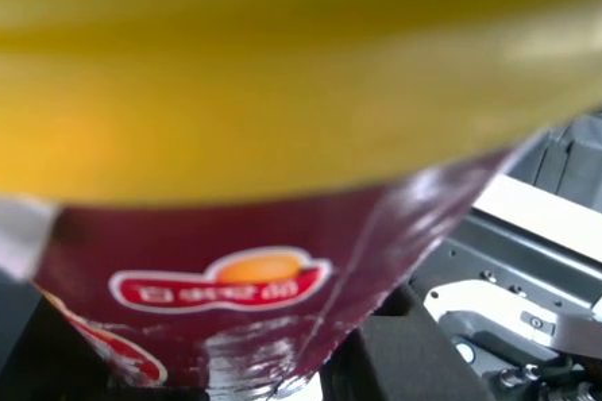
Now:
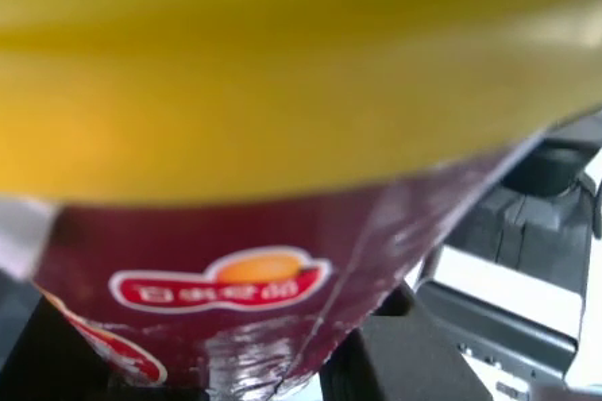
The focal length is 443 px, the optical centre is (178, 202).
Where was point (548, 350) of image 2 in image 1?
[579, 279]
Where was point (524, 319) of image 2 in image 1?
[558, 246]
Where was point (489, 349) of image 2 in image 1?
[514, 277]
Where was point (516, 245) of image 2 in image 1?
[559, 166]
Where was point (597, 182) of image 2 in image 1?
out of view
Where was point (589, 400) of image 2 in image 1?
out of view
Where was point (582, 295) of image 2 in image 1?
out of view
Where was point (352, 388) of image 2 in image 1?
on the gripper
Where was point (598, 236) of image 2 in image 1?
out of view
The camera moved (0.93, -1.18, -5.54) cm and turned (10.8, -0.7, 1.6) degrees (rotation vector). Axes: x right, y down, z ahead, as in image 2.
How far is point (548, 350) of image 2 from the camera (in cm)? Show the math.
Match in image 1: (579, 279)
Lens distortion: too large to triangulate
Depth ≈ 43.0 cm
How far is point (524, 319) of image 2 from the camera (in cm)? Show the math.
Match in image 1: (558, 246)
Lens distortion: small
Without the rotation = (558, 246) rotated by (-10.8, 0.7, -1.6) degrees = (584, 323)
Disparity in x = 584 - 524 = 60 px
Pixels from centre = 584 - 178 = 406 px
Depth = (focal length × move right - pixels from centre × move ahead) / disparity = (443 × 0.93 - 406 × (-5.54)) / 60 = (411.99 - (-2249.24)) / 60 = 2661.23 / 60 = 44.4 cm
